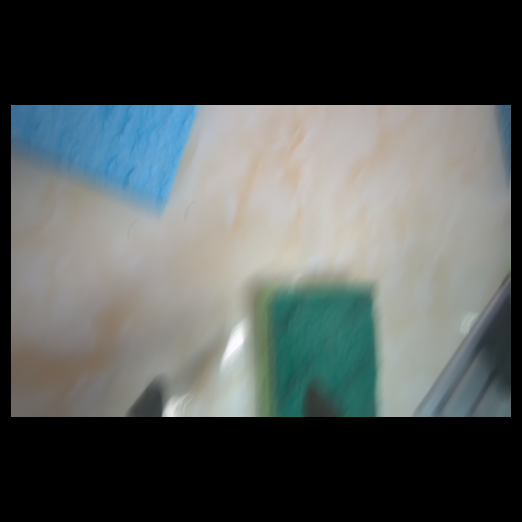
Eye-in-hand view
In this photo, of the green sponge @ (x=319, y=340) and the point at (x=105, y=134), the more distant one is the green sponge @ (x=319, y=340).
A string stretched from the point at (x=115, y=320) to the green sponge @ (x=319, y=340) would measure eleven centimetres.
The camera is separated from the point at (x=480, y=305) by twenty-four centimetres.
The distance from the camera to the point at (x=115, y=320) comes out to eleven centimetres.
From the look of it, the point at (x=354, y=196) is eighteen centimetres from the camera.
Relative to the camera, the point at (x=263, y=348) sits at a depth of fourteen centimetres.
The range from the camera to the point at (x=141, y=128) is eleven centimetres.
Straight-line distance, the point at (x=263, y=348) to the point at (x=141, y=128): twelve centimetres.
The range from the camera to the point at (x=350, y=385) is fifteen centimetres.
